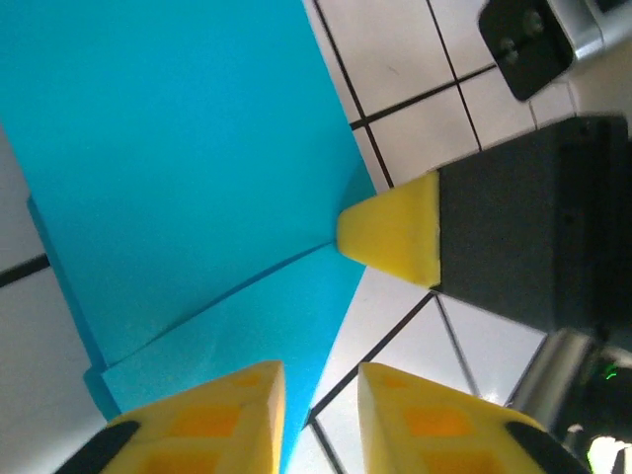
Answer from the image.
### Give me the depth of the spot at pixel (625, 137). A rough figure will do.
~4 in

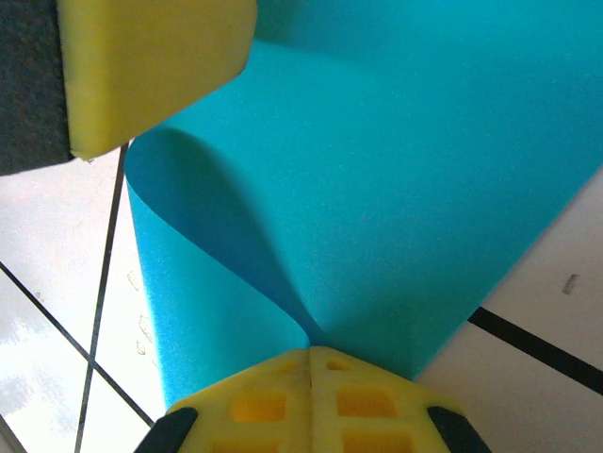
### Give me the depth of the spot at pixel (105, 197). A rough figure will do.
~5 in

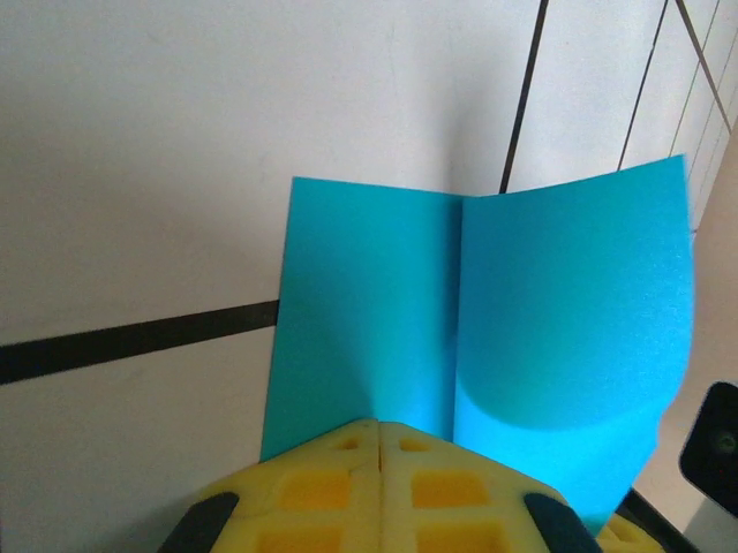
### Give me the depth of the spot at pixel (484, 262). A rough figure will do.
~3 in

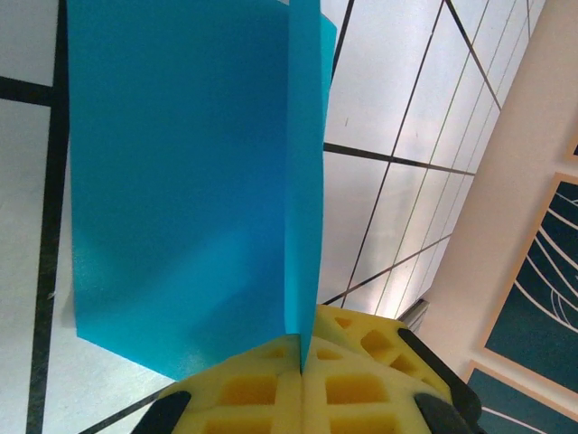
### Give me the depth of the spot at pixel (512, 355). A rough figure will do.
~24 in

